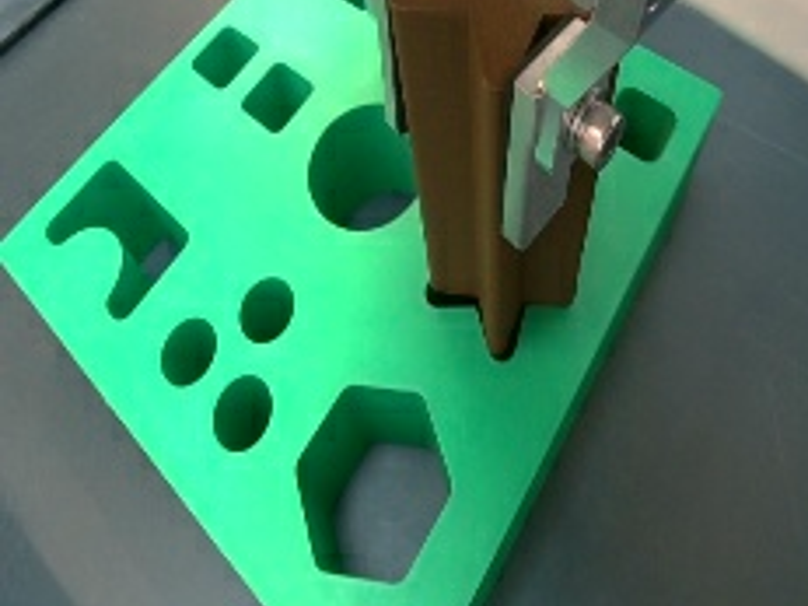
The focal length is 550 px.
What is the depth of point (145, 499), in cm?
23.9
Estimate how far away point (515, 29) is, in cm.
12.1
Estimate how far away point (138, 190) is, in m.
0.261
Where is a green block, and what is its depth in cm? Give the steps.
Position in the image: (211, 264)
Edge pixels: (71, 169), (572, 420)
Size in the image = sqrt((572 - 71)^2 + (420 - 169)^2) = 560 px
Physical size: about 23.7 cm
Distance = focal length * physical size / size in the image = 550 * 23.7 / 560 = 23.3 cm
